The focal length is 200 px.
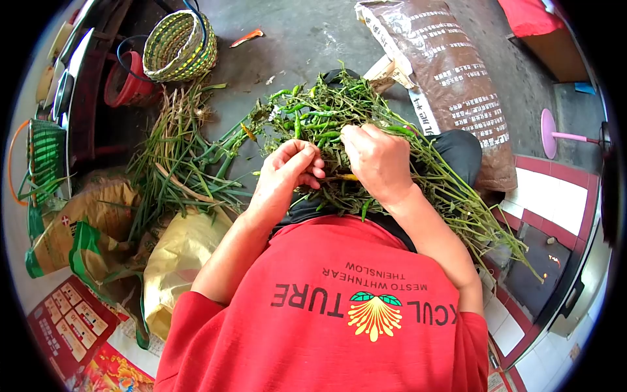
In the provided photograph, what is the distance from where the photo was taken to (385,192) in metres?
0.231

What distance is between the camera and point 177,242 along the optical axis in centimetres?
58.0

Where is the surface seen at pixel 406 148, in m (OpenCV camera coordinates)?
(0.118, -0.061, 0.224)

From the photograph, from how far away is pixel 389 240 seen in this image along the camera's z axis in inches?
11.59

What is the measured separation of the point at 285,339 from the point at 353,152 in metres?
0.220

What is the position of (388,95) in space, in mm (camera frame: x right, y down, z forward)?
(313, -416, 695)

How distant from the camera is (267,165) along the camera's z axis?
252 mm

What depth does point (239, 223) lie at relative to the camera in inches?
9.93

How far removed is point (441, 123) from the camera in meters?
0.517

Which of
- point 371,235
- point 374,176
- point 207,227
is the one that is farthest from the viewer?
point 207,227

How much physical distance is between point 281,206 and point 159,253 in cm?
59.7

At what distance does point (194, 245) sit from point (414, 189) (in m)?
0.688

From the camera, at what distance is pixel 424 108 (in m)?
0.549

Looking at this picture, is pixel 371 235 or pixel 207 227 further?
pixel 207 227

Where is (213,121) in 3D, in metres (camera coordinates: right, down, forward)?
(-0.413, -0.325, 0.739)

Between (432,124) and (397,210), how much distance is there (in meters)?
0.511

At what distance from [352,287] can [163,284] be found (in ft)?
1.547

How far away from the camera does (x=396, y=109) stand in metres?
0.705

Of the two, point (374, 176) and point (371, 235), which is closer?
point (374, 176)

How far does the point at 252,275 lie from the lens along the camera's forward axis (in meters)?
0.196

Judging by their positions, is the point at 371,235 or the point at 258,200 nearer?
the point at 258,200

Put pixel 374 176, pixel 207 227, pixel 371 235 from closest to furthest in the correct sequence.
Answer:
pixel 374 176, pixel 371 235, pixel 207 227

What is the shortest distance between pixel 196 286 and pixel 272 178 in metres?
0.223
